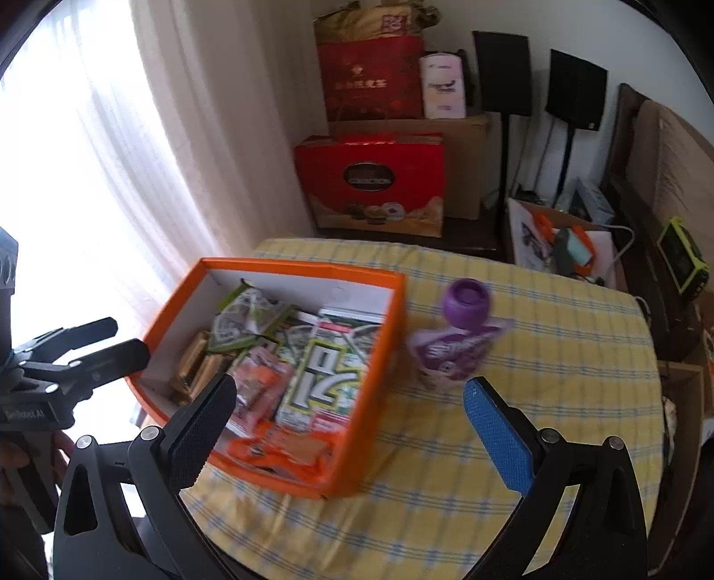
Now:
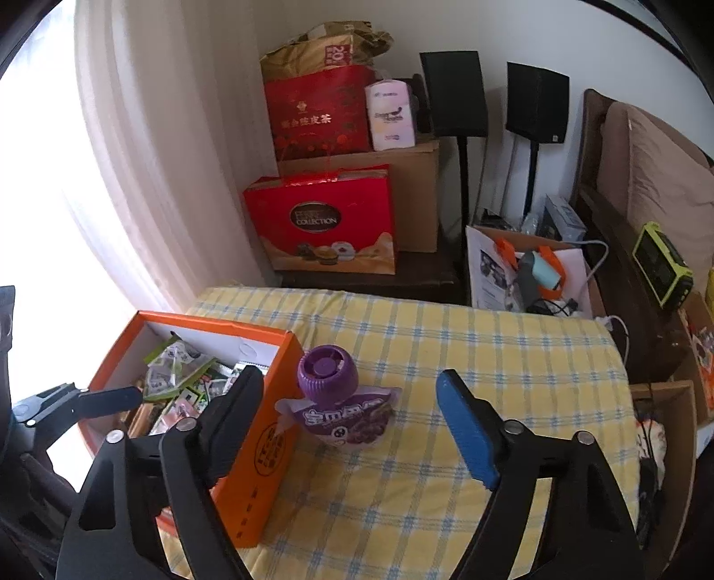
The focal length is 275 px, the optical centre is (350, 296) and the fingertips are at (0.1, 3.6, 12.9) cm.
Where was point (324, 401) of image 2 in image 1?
[469, 327]
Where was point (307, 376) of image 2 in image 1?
[457, 302]
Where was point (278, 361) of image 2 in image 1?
[395, 301]
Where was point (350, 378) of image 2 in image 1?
[486, 309]
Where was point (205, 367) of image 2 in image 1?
[284, 314]
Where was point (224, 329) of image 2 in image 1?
[319, 271]
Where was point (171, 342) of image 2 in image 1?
[241, 290]
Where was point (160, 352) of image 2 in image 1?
[233, 299]
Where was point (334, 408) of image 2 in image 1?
[459, 338]
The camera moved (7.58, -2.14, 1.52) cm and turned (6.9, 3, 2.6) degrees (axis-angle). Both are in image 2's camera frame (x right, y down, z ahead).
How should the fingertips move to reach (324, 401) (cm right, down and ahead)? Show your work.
Same point in image 1: (469, 327)
Lens distortion: too large to triangulate
Estimated depth ≈ 13.6 cm
Right of the camera ≈ -1.4 cm
Down from the camera ≈ 5.5 cm
From the fingertips = (right, down, depth) - fingertips = (-1.4, 5.5, 13.6) - (0.1, 3.6, 12.9) = (-1.5, 1.9, 0.7) cm
Between the fingers? no
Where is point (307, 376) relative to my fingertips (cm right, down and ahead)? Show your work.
Same point in image 1: (457, 302)
Lens distortion: small
With the camera's turn undone = (457, 302) rotated by (-6.9, -3, -2.6) degrees = (442, 330)
Parallax in x = 442 - 307 = 135 px
Pixels from centre = 442 - 350 = 92 px
Depth = (focal length × move right - pixels from centre × move ahead) / parallax = (275 × 7.58 - 92 × 1.52) / 135 = (2084.5 - 139.84) / 135 = 1944.66 / 135 = 14.4 cm
Right of the camera = (x - centre x) × depth / focal length = (307 - 350) × 14.4 / 275 = -2.3 cm
Down from the camera = (y - centre y) × depth / focal length = (376 - 296) × 14.4 / 275 = 4.2 cm
From the fingertips = (right, down, depth) - fingertips = (-2.3, 4.2, 14.4) - (0.1, 3.6, 12.9) = (-2.4, 0.6, 1.5) cm
Between the fingers? maybe
